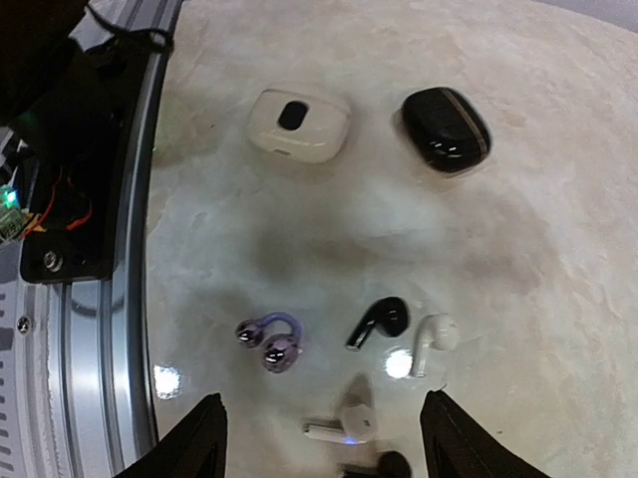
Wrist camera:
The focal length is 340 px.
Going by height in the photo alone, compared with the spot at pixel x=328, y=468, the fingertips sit higher.
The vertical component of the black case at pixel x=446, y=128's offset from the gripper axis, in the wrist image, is 7.0 cm up.
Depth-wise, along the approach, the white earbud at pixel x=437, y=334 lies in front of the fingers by 5.0 cm.
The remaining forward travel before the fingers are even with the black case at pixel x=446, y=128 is 11.2 cm.
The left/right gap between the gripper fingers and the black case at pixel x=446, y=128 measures 6.6 cm right.
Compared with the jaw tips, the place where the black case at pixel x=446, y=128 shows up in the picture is higher.
